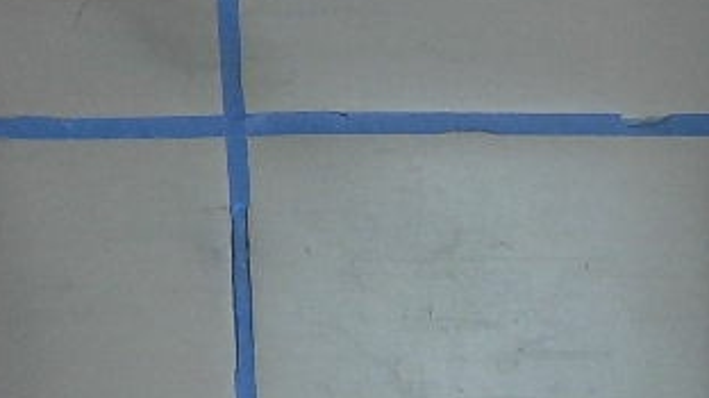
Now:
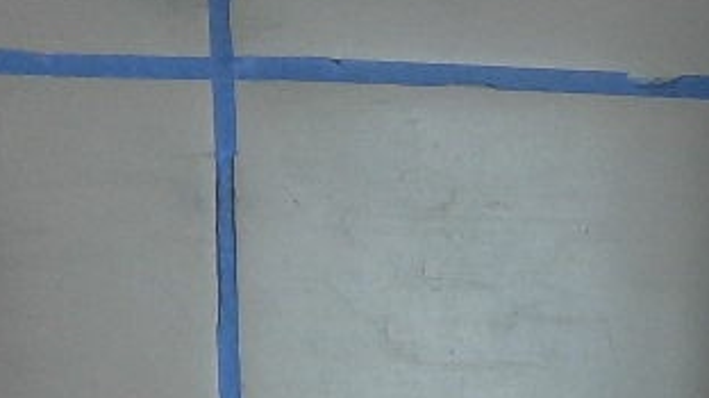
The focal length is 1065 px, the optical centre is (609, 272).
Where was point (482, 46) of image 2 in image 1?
[480, 94]
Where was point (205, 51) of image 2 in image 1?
[218, 110]
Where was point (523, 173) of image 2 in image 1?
[524, 214]
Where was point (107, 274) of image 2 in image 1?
[130, 325]
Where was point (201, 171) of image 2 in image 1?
[216, 224]
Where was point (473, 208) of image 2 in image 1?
[477, 249]
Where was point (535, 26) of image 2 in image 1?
[530, 73]
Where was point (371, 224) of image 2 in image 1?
[380, 268]
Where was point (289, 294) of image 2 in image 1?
[303, 339]
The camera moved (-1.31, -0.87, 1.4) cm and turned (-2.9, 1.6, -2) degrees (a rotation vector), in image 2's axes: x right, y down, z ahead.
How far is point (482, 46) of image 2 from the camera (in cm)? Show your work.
In image 1: (480, 94)
Lens distortion: small
With the camera's turn undone = (480, 94) rotated by (2.9, -1.6, 2) degrees = (456, 32)
Parallax in x = 456 − 482 = -26 px
Pixels from centre = 456 − 609 = -153 px
Depth = (focal length × move right − pixels from centre × move ahead) ÷ parallax = (1065 × (-1.31) − (-153) × 1.4) ÷ (-26) = (-1395.15 − (-214.2)) ÷ (-26) = -1180.95 ÷ (-26) = 45.4 cm
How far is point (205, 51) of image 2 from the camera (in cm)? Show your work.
In image 1: (218, 110)
Lens distortion: small
With the camera's turn undone = (218, 110) rotated by (2.9, -1.6, 2) degrees = (187, 38)
Parallax in x = 187 − 205 = -18 px
Pixels from centre = 187 − 609 = -422 px
Depth = (focal length × move right − pixels from centre × move ahead) ÷ parallax = (1065 × (-1.31) − (-422) × 1.4) ÷ (-18) = (-1395.15 − (-590.8)) ÷ (-18) = -804.35 ÷ (-18) = 44.7 cm
